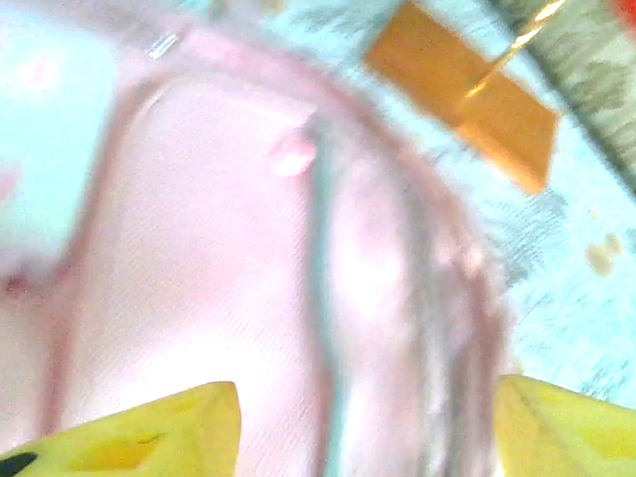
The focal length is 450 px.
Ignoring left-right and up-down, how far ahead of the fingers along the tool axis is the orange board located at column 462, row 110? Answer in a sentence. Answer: The forward distance from the fingertips along the approach axis to the orange board located at column 462, row 110 is 14.0in.
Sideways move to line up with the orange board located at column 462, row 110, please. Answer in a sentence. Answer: For the fingers to line up with the orange board located at column 462, row 110, the hand should shift 3.7in right.
